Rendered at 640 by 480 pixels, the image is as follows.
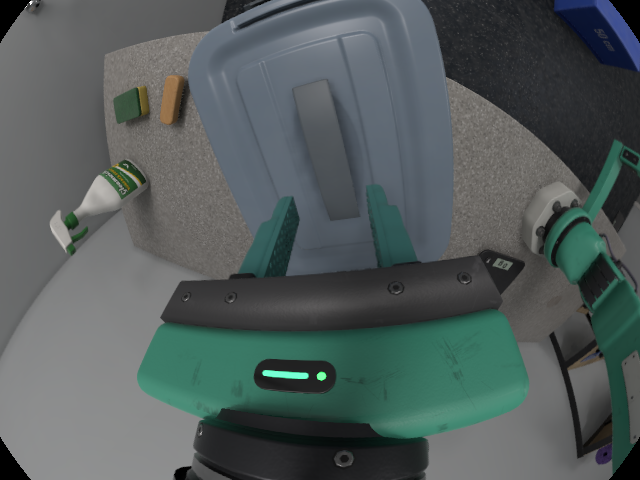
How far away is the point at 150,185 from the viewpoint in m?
0.442

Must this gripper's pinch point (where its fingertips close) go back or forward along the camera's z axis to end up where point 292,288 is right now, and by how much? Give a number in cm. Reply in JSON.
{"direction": "back", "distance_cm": 8.4}

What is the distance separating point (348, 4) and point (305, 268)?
0.268m

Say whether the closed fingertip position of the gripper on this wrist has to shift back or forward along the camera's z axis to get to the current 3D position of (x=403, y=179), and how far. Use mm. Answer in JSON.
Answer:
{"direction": "forward", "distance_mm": 36}

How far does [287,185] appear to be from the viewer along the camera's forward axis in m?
0.206

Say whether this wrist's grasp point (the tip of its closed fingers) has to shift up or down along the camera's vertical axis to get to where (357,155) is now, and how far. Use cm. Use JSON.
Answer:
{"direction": "up", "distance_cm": 4.7}

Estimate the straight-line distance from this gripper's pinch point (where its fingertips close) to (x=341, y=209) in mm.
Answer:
60

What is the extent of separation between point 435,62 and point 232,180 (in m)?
0.208

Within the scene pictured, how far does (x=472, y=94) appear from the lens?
245mm

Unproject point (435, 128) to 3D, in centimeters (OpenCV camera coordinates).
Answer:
(9.2, -8.9, 14.9)

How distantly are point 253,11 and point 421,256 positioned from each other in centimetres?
28.3

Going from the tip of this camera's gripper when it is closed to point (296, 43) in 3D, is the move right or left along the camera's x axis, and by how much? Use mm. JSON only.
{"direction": "left", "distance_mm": 26}

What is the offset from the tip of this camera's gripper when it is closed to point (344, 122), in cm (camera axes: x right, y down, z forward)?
(1.2, -7.0, 1.6)

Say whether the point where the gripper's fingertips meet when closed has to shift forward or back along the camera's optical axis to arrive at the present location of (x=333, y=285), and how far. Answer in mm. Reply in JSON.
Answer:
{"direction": "back", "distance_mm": 87}

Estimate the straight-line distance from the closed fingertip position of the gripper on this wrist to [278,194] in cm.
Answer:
8.1

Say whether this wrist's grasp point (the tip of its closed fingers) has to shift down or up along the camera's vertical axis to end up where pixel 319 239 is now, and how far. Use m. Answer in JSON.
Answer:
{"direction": "down", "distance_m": 0.024}

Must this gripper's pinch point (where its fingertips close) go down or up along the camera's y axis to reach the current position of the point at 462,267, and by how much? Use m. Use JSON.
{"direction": "down", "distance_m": 0.033}

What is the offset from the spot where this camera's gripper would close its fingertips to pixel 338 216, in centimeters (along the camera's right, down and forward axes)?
(1.0, 0.2, 6.6)

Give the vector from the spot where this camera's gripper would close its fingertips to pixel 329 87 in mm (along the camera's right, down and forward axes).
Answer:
(0, -91, -5)

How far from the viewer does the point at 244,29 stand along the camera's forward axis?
117mm
